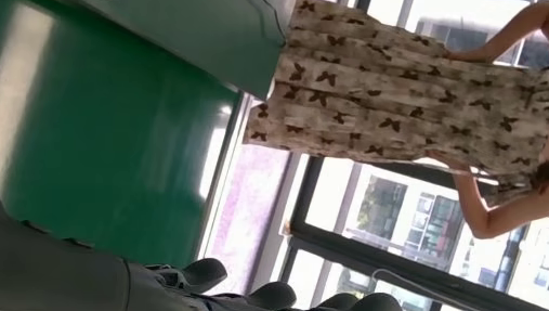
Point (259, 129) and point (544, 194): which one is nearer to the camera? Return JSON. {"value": "point (544, 194)"}
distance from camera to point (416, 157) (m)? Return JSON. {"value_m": 1.140}
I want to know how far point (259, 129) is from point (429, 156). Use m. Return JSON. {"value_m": 0.429}
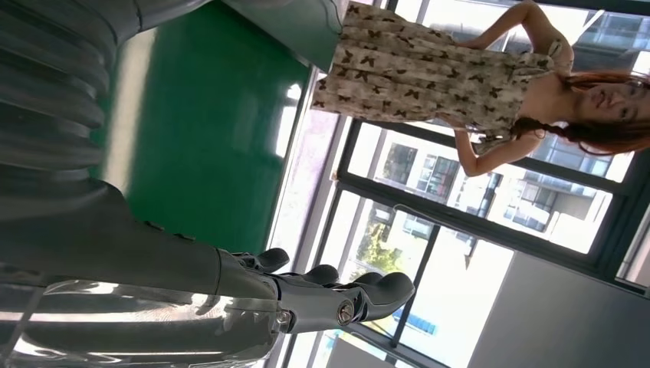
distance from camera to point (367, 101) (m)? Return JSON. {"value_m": 1.167}
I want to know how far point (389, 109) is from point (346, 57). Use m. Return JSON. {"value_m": 0.232}
